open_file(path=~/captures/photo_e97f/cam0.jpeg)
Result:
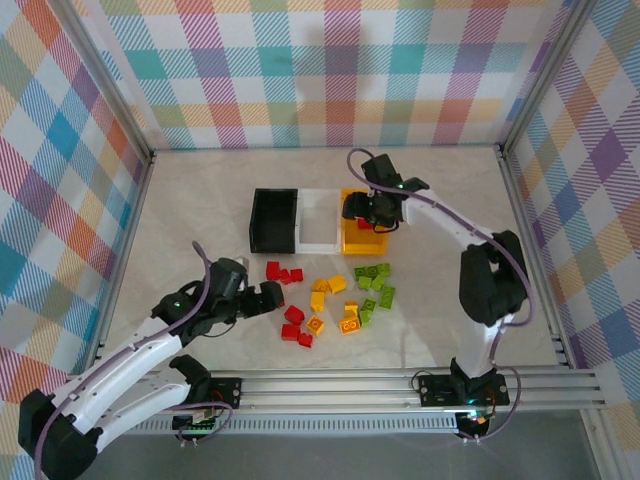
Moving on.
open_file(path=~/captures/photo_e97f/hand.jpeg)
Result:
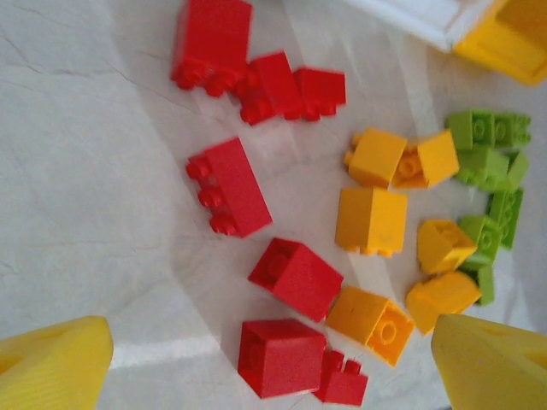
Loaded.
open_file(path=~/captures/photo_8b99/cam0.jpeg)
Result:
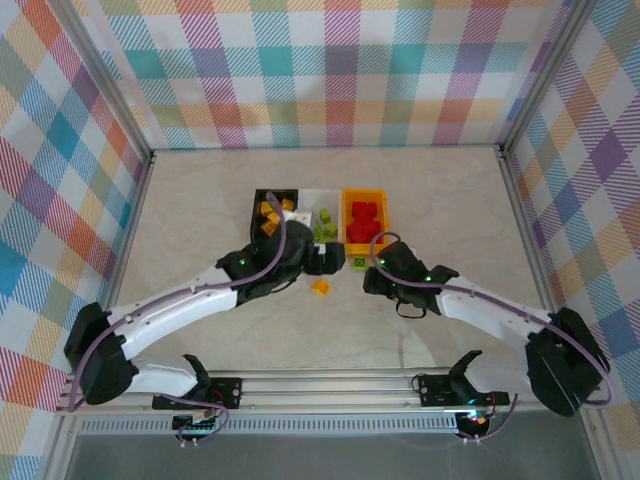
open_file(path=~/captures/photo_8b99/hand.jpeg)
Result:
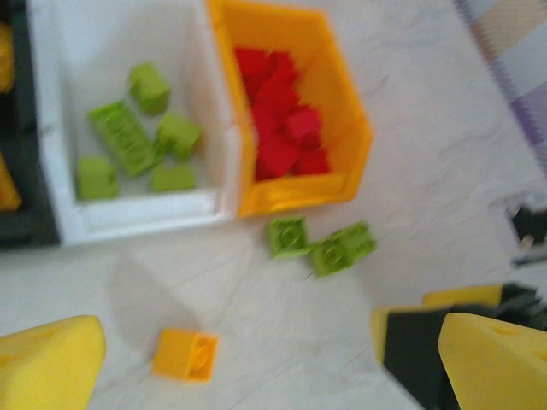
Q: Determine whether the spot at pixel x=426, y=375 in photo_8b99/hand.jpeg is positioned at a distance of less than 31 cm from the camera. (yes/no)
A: Yes.
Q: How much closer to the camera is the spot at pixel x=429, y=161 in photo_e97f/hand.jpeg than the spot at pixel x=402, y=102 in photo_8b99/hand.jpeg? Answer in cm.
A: 21.0 cm.
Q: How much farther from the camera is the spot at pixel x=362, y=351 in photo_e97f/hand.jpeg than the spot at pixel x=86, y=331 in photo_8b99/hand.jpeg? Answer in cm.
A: 16.2 cm.
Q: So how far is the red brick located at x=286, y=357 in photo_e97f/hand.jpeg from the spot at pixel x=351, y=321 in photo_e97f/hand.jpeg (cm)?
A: 5.5 cm.
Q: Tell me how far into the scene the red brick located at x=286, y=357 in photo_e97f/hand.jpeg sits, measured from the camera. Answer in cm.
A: 18.0 cm.
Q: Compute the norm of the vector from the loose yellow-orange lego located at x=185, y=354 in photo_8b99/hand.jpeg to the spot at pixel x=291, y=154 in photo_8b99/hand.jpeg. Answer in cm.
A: 18.3 cm.
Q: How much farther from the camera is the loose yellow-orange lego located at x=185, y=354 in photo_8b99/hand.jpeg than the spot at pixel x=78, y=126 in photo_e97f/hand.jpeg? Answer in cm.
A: 6.3 cm.
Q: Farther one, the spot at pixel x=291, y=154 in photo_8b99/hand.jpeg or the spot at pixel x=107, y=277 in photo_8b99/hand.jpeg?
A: The spot at pixel x=291, y=154 in photo_8b99/hand.jpeg.
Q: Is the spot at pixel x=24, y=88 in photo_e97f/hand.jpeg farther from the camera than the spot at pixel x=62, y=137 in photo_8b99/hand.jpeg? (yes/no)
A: No.
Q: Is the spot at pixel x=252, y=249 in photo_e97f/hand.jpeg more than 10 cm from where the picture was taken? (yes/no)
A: Yes.
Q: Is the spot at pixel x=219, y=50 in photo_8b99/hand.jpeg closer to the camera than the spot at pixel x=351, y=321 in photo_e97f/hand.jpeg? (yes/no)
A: No.
